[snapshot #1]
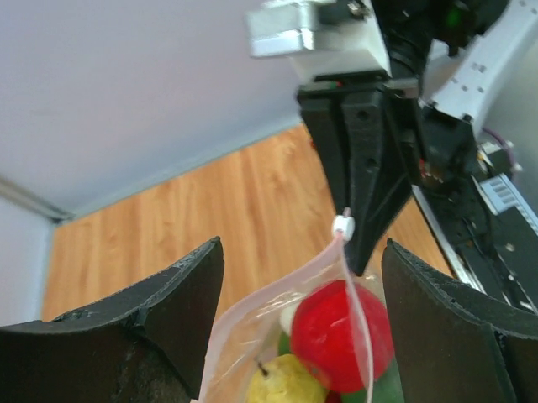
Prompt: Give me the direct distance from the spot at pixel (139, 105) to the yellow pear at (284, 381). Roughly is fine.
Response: 58 cm

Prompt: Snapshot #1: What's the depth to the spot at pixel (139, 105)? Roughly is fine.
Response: 70 cm

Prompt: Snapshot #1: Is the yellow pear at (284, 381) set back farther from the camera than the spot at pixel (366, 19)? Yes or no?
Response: yes

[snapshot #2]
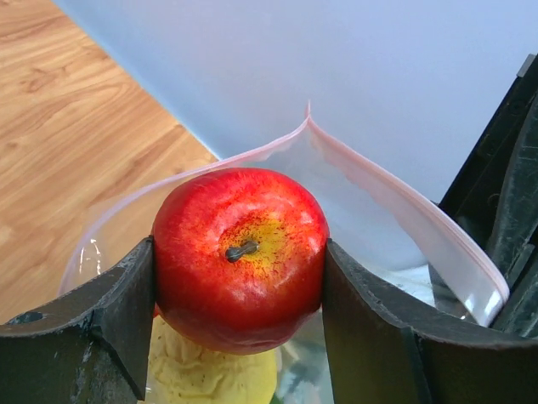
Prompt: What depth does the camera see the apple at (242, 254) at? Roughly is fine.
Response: 12 cm

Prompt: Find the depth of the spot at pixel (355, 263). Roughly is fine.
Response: 12 cm

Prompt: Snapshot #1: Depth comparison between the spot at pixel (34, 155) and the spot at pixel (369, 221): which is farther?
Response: the spot at pixel (34, 155)

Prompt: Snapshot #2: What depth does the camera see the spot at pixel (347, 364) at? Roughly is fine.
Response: 11 cm

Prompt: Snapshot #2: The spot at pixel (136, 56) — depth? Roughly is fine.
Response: 68 cm

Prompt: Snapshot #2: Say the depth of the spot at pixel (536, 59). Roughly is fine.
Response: 15 cm

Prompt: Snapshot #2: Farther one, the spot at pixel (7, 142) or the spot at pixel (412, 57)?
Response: the spot at pixel (412, 57)

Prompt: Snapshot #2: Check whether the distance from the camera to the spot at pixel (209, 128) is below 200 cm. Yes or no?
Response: yes

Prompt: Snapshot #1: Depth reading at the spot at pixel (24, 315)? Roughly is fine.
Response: 72 cm

